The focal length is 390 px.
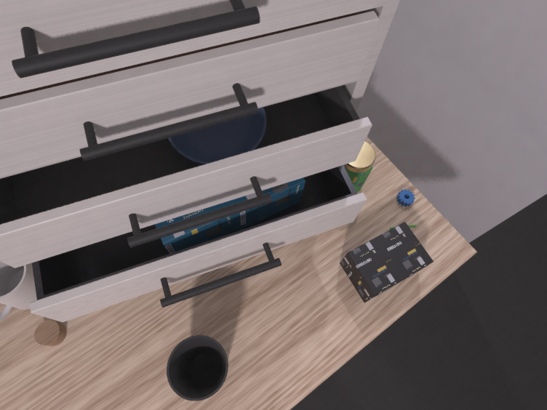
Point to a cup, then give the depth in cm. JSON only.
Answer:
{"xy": [197, 368], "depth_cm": 60.1}

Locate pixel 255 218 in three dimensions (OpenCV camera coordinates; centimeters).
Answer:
(-2.6, 1.9, 56.2)

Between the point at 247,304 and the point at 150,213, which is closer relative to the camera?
the point at 150,213

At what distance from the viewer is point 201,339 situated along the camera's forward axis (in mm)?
530

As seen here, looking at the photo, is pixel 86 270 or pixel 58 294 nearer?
pixel 58 294

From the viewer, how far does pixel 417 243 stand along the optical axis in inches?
25.09

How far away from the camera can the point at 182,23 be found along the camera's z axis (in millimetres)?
259

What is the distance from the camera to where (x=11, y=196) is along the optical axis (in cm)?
45.9

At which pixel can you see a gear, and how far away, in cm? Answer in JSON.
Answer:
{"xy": [404, 200], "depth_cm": 72.5}

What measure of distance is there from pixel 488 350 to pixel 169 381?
3.691 feet

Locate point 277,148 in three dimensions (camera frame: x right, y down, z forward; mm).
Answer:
(4, -61, 419)

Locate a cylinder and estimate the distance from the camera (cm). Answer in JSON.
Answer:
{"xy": [50, 333], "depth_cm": 59.2}

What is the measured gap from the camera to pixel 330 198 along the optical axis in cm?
60.0

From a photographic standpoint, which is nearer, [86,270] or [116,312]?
[86,270]

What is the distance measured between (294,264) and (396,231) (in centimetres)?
18.0

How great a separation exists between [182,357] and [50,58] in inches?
17.22

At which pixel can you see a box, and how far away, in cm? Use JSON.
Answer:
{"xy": [385, 262], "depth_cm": 62.1}

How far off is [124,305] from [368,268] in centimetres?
40.0

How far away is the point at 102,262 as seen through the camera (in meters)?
0.543

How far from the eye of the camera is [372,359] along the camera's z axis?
1.208 metres

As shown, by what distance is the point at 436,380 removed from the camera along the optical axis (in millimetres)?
1191
